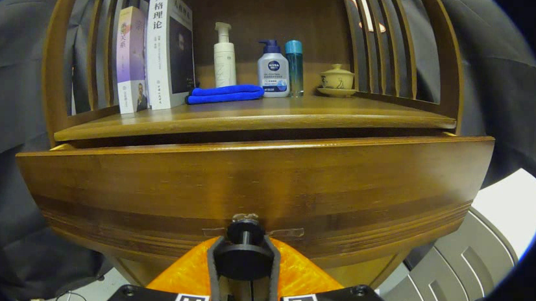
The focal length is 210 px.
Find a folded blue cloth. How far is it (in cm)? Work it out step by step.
Pixel: (225, 93)
Opposite edges: (187, 97), (264, 90)
Size in pixels = sqrt((264 - 187)^2 + (97 - 90)^2) = 77 px
Physical size: about 13.6 cm
Distance = focal length * physical size / size in pixels = 210 * 13.6 / 77 = 37.1 cm
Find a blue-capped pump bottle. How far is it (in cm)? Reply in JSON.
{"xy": [273, 69], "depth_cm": 37.8}
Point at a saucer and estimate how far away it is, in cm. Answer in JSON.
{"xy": [337, 93], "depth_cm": 39.2}
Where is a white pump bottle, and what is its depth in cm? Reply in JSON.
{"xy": [224, 56], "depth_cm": 37.9}
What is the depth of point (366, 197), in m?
0.128
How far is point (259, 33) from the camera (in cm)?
45.0
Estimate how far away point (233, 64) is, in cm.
39.3
